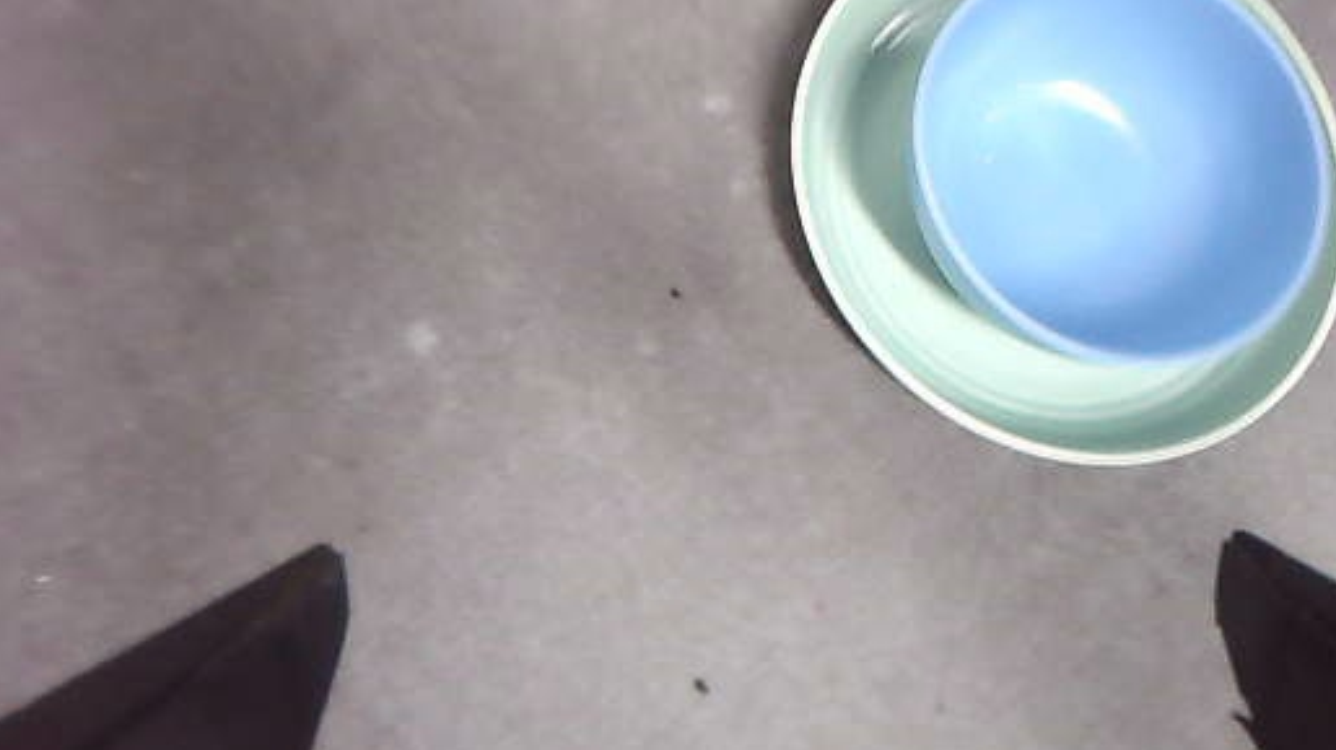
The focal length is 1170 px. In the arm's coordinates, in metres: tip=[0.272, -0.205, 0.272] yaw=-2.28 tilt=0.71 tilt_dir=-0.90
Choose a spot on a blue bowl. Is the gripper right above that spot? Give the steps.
Blue bowl: pixel (1121, 157)
Going straight down, the gripper lands at: (667, 660)
Offset right in the picture: about 0.159 m
Offset up in the picture: about 0.172 m
Picture right, in the arm's axes = (cos(yaw), sin(yaw)) = (cos(-2.28), sin(-2.28)) = (-0.651, -0.759)
Picture up, in the arm's axes = (-sin(yaw), cos(yaw)) = (0.759, -0.651)
Move = offset right * picture right + offset up * picture up = 0.159 * (-0.651, -0.759) + 0.172 * (0.759, -0.651) = (0.027, -0.233) m
New position = tip + move = (0.272, -0.205) + (0.027, -0.233) = (0.299, -0.438) m
Length of the move = sqrt(0.027^2 + (-0.233)^2) = 0.235 m
Lined up (within 0.02 m)? 0.235 >= 0.02, so no
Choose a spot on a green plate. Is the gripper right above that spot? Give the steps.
Green plate: pixel (859, 162)
Going straight down, the gripper lands at: (667, 660)
Offset right in the picture: about 0.061 m
Offset up in the picture: about 0.162 m
Picture right, in the arm's axes = (cos(yaw), sin(yaw)) = (cos(-2.28), sin(-2.28)) = (-0.651, -0.759)
Picture up, in the arm's axes = (-sin(yaw), cos(yaw)) = (0.759, -0.651)
Move = offset right * picture right + offset up * picture up = 0.061 * (-0.651, -0.759) + 0.162 * (0.759, -0.651) = (0.083, -0.152) m
New position = tip + move = (0.272, -0.205) + (0.083, -0.152) = (0.355, -0.357) m
Length of the move = sqrt(0.083^2 + (-0.152)^2) = 0.173 m
Lined up (within 0.02 m)? 0.173 >= 0.02, so no
